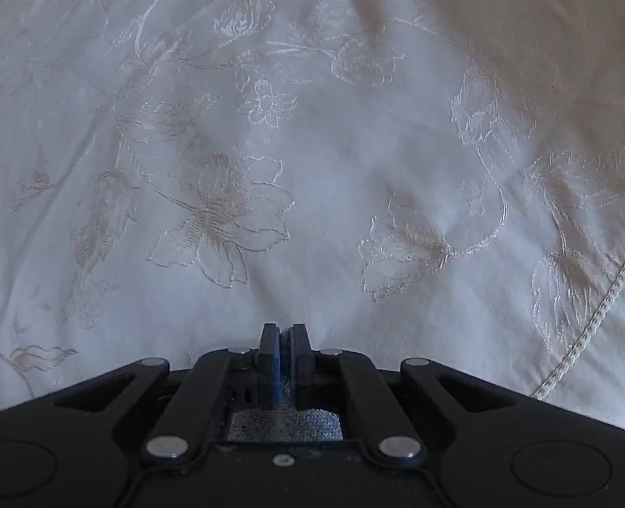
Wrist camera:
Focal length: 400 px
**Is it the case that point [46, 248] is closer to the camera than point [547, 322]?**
No.

